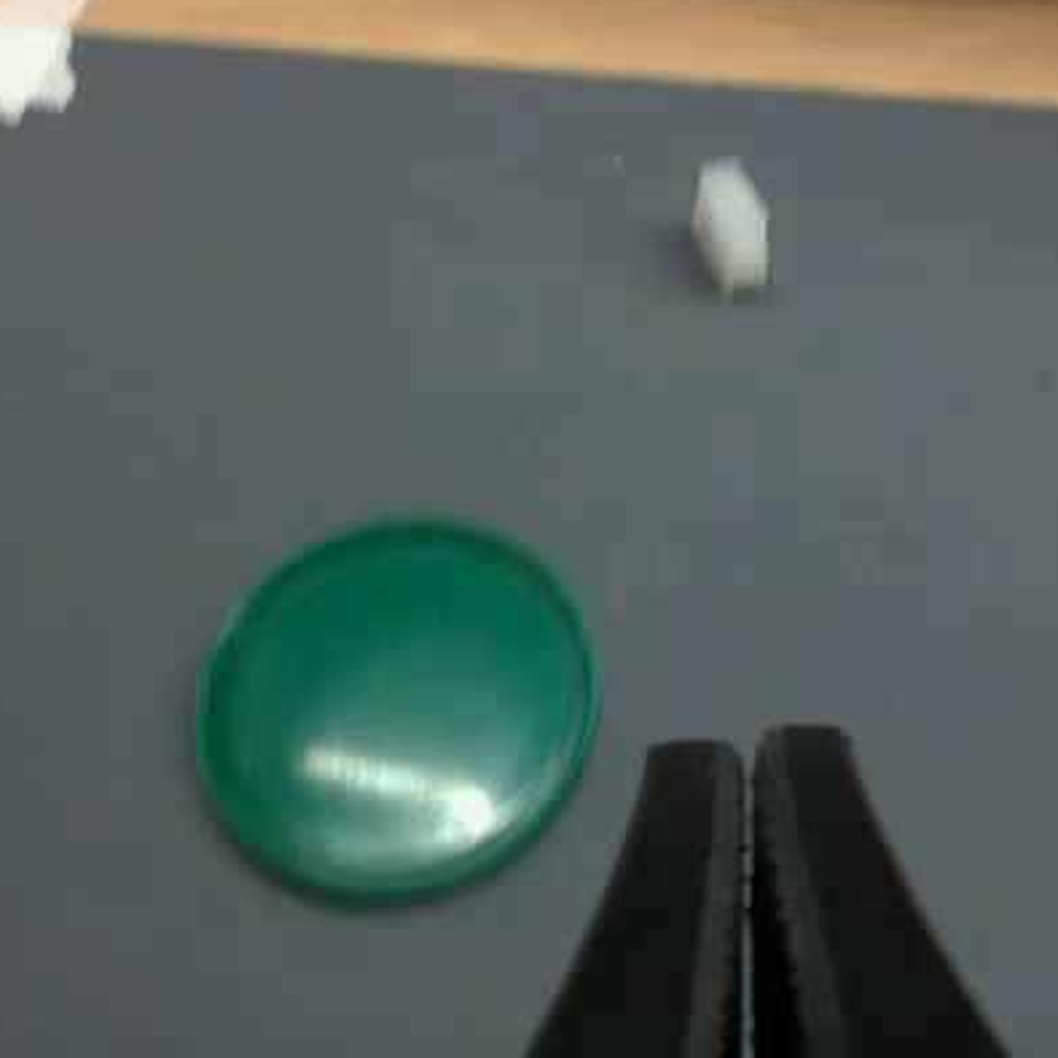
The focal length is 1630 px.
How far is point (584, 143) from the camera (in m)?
0.470
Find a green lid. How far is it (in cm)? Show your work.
Location: (398, 702)
Edges: (197, 712), (597, 712)
Apparent span = 597 - 197 = 400 px
Actual span ~ 8.5 cm
Distance from the camera = focal length * actual span / apparent span = 1630 * 8.5 / 400 = 34.6 cm
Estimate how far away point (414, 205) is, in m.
0.456
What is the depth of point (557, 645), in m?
0.366
